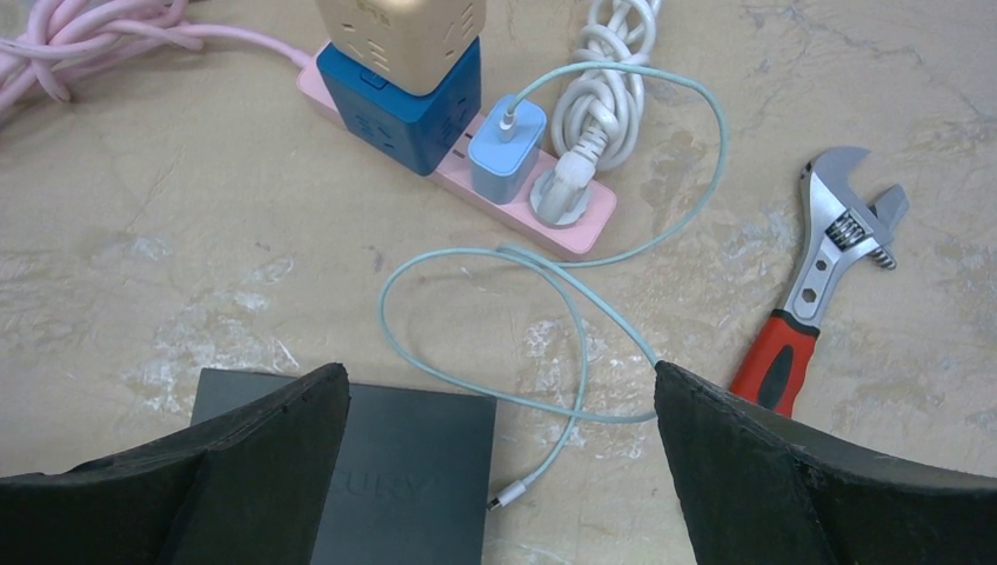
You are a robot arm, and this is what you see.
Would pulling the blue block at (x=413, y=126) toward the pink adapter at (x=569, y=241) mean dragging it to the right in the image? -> yes
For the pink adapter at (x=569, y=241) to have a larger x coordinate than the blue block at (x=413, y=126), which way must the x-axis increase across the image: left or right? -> right
